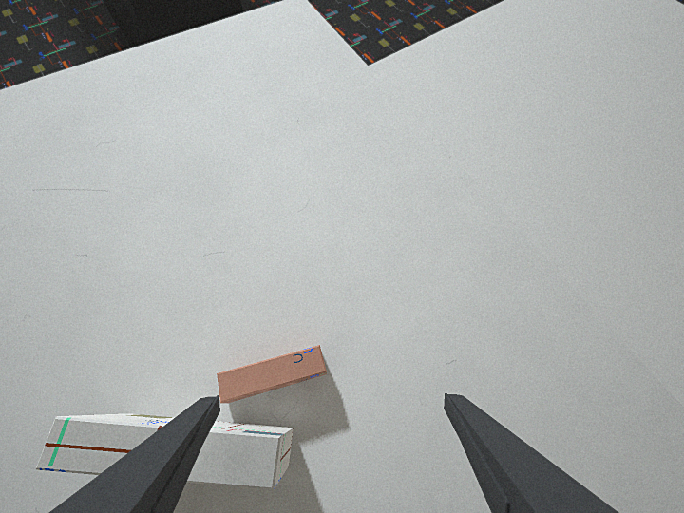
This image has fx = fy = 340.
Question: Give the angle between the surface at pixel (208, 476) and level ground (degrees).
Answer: 0°

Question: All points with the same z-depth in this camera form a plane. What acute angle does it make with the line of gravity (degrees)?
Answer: 66°

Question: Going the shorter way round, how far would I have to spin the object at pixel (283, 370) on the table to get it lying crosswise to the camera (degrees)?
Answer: 16°

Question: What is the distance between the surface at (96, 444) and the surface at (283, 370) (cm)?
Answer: 7.8 cm

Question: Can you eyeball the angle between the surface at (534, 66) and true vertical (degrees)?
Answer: 90°

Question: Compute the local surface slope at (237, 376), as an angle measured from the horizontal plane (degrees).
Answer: 0°

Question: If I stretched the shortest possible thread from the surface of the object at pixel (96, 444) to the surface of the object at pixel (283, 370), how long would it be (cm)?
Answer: 0.9 cm

